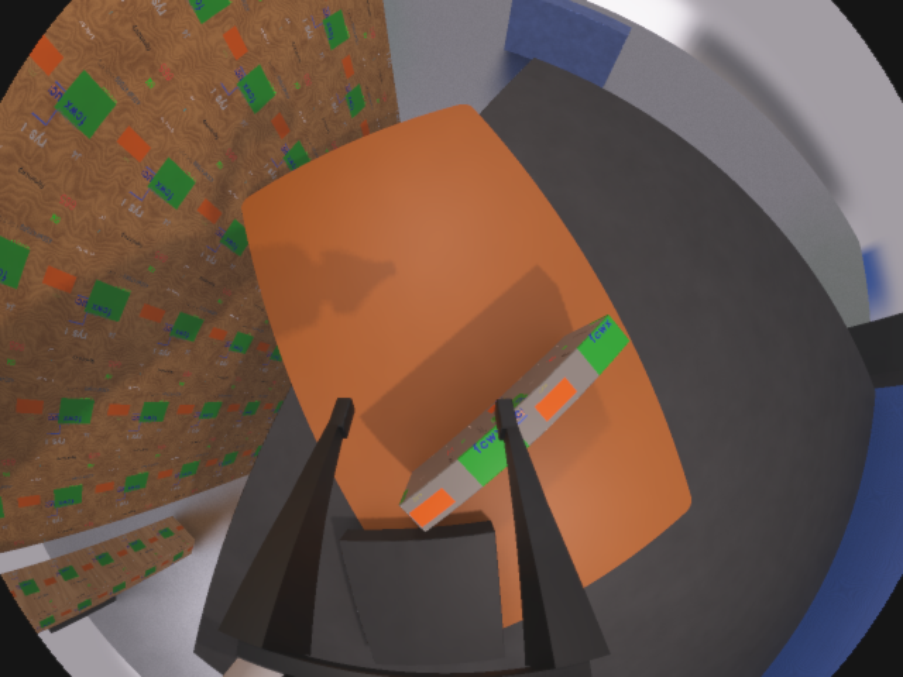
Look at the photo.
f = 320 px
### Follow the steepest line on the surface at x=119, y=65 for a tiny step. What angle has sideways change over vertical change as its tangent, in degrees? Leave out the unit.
0

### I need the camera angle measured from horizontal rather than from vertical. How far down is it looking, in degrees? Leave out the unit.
81

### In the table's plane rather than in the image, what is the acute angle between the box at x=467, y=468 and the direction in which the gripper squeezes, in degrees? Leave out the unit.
41

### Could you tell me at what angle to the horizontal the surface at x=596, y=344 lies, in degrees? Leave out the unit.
0

